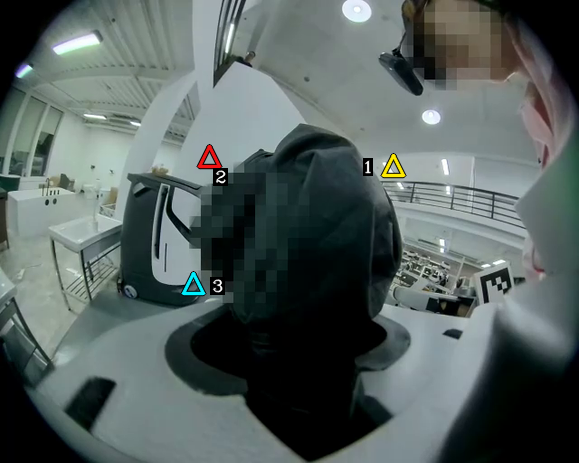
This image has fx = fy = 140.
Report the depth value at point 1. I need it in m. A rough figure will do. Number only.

5.1

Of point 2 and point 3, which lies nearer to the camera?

point 3

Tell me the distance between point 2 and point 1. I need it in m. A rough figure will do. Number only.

7.1

